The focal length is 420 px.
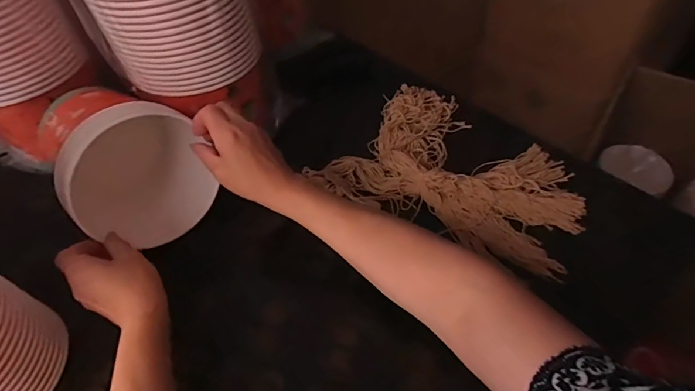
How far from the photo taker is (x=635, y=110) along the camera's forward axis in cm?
97.3

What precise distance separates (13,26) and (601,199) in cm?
75.3

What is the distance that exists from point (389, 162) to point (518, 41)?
82.7 centimetres

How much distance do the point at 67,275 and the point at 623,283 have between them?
2.471ft

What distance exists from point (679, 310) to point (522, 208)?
359mm

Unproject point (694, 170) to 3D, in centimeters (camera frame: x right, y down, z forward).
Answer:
(87.9, -6.4, 104.3)

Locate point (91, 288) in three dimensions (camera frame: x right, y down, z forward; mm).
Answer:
(-244, 89, 403)

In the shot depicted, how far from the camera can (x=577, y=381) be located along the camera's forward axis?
257 millimetres

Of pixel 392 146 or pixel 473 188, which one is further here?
pixel 392 146

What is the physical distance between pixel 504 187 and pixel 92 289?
0.470 meters

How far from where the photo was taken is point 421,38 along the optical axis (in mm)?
1366

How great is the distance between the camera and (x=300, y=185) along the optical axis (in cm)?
43.4

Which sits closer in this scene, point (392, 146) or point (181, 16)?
point (181, 16)

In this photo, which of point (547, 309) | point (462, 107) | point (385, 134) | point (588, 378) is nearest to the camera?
point (588, 378)

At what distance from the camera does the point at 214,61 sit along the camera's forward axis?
0.488 metres

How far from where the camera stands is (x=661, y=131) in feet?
3.247

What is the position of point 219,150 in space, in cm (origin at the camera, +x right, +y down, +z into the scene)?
(-13.3, -4.7, 43.9)

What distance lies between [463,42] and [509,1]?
16.9 centimetres

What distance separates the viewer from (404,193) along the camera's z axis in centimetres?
54.0

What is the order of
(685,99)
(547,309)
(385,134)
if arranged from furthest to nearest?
1. (685,99)
2. (385,134)
3. (547,309)

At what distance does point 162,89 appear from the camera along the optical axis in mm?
501

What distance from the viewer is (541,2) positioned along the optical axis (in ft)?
3.395

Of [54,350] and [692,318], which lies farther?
[692,318]
